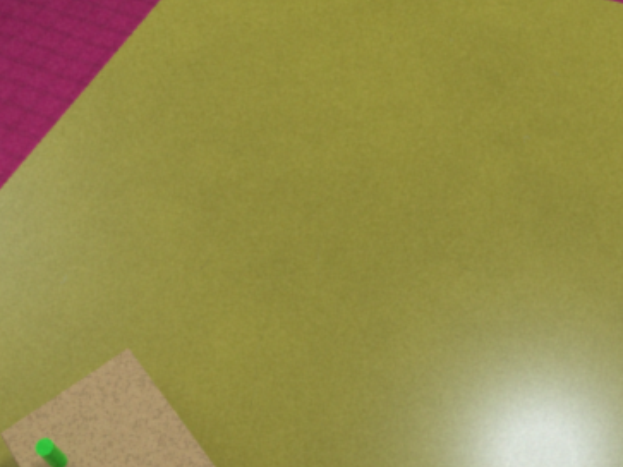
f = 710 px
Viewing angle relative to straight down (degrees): 34°
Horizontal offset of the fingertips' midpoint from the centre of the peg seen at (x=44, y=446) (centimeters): 6.6 cm
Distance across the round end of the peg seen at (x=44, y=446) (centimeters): 0.5 cm
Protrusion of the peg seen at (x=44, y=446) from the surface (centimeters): 1.4 cm
